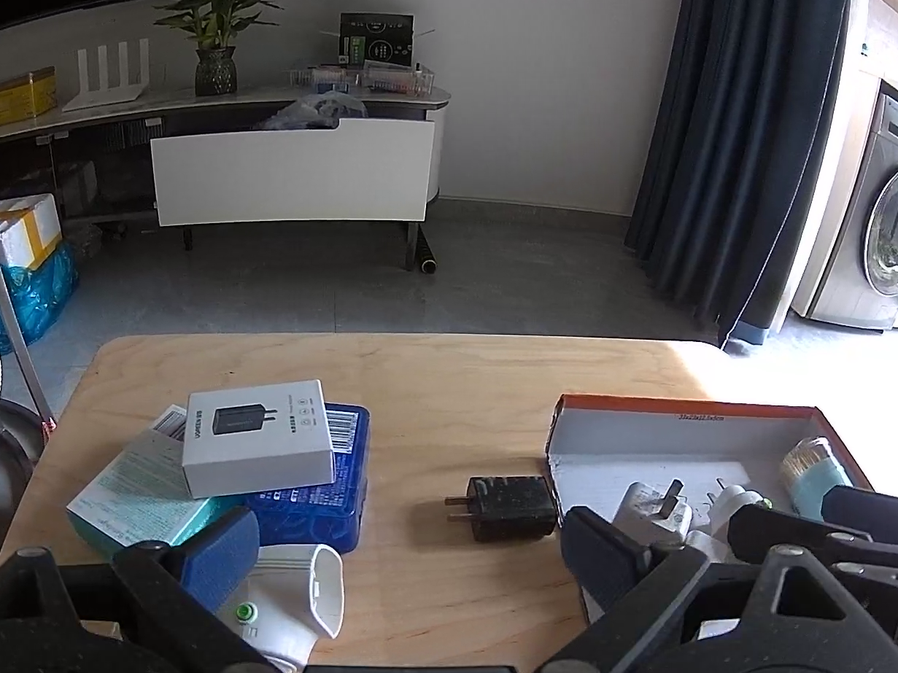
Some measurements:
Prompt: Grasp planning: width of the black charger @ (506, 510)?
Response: 2 inches

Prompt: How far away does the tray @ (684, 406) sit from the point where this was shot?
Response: 13 inches

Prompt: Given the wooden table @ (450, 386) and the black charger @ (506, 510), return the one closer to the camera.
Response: the black charger

